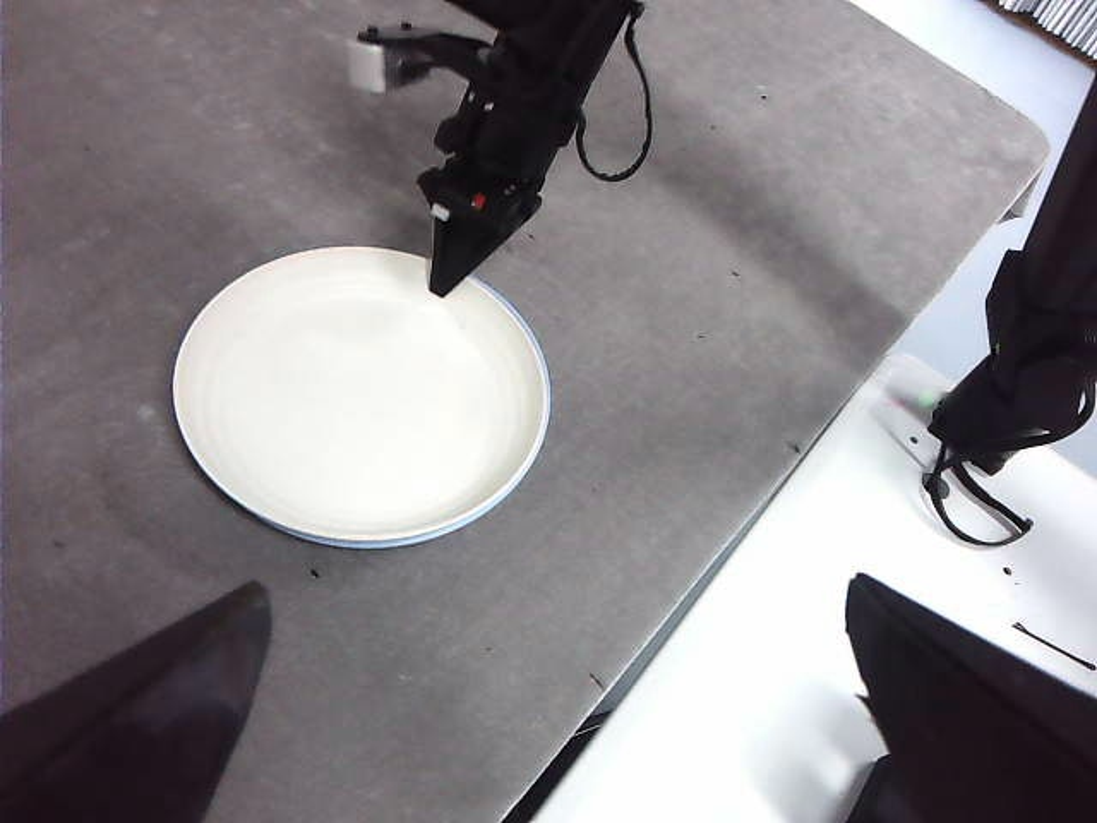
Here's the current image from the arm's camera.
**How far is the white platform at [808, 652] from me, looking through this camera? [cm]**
45.0 cm or so.

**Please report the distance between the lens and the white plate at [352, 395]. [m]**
About 0.473 m from the camera.

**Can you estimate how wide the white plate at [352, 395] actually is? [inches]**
8.5 in

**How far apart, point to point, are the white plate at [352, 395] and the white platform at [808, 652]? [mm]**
308 mm

